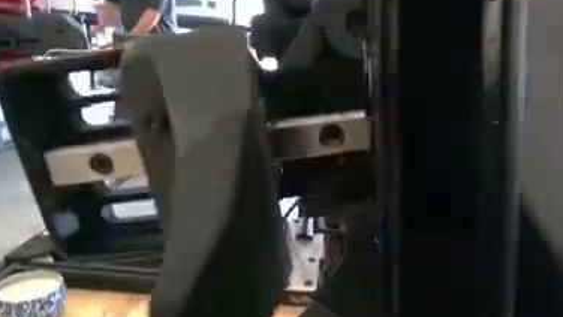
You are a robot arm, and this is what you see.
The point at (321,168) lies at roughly 13.3 cm from the camera.
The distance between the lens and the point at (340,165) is 13.3 cm.
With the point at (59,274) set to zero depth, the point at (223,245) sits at -45.3 cm.
